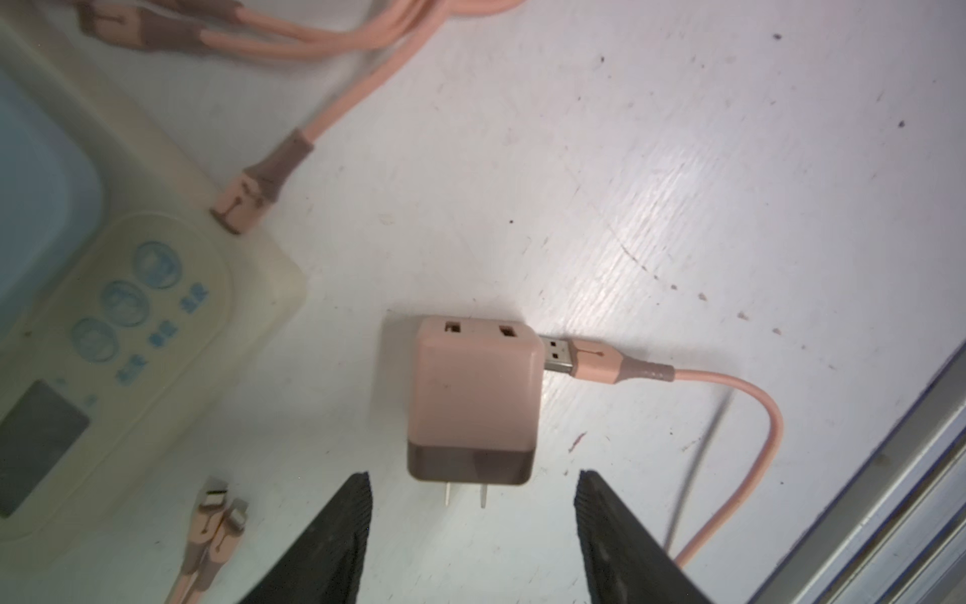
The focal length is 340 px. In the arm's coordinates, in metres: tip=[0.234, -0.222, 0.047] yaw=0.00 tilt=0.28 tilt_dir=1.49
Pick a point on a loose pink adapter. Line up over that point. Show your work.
Loose pink adapter: pixel (472, 407)
Spot straight below the gripper: (476, 464)
Offset right in the picture ≈ -0.001 m
Offset up in the picture ≈ 0.018 m
Picture right, in the arm's axes = (cos(yaw), sin(yaw)) = (cos(0.00), sin(0.00)) = (1.000, 0.000)
Picture up, in the arm's axes = (-sin(yaw), cos(yaw)) = (0.000, 1.000)
Move = offset right × picture right + offset up × picture up = -0.001 × (1.000, 0.000) + 0.018 × (0.000, 1.000) = (-0.001, 0.018) m
Goal = tip + move = (0.234, -0.222) + (-0.001, 0.018) = (0.233, -0.204) m
Distance to move = √((-0.001)² + 0.018²) = 0.018 m
Lined up already (within 0.02 m)? 0.018 < 0.02, so yes
